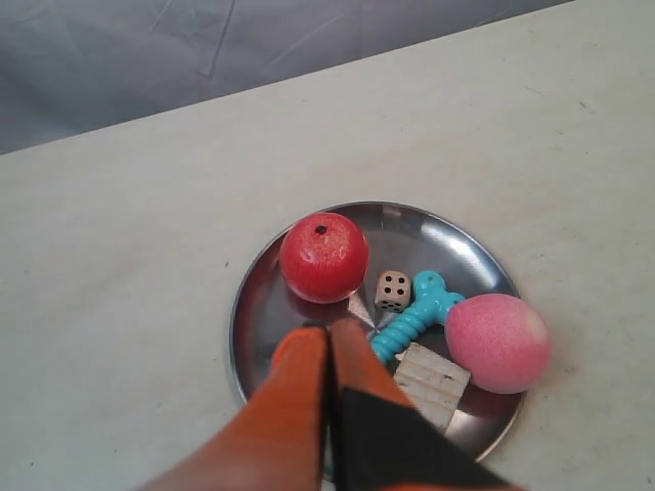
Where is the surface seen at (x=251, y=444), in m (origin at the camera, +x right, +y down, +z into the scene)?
(-0.010, 0.030, 0.069)

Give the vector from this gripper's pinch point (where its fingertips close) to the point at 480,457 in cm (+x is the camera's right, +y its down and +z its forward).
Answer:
(11.6, 14.7, 26.7)

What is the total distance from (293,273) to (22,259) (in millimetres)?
292

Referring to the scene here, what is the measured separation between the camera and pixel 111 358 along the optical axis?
1.496ft

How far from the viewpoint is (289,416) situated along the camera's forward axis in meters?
0.08

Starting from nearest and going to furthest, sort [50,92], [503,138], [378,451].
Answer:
[378,451] → [503,138] → [50,92]

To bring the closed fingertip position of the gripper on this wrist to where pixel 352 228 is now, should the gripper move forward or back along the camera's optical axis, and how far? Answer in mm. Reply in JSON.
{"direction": "forward", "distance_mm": 326}

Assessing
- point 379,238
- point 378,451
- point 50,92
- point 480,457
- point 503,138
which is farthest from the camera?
point 50,92

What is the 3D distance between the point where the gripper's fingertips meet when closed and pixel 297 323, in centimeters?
35.1

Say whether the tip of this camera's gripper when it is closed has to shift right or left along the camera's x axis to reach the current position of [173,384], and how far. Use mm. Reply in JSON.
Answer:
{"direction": "left", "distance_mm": 134}

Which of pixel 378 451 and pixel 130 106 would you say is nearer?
pixel 378 451

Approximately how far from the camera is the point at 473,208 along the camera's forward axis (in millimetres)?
537

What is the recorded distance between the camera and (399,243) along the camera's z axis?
506mm

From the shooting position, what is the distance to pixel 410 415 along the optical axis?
78mm

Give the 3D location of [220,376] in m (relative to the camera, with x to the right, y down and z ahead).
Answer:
(-0.092, 0.135, 0.443)

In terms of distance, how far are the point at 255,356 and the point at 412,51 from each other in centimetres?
46.8

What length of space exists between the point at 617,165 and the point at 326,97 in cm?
34.6

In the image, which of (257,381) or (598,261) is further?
(598,261)

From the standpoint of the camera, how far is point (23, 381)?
1.465ft

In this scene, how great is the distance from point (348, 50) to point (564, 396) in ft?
2.02

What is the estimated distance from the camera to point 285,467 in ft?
0.21

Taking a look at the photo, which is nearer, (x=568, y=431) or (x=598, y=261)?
(x=568, y=431)

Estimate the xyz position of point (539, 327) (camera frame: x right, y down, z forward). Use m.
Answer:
(0.162, 0.080, 0.385)

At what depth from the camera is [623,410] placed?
41.6 centimetres

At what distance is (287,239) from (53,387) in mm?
239

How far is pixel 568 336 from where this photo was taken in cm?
45.4

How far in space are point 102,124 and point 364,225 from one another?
520 mm
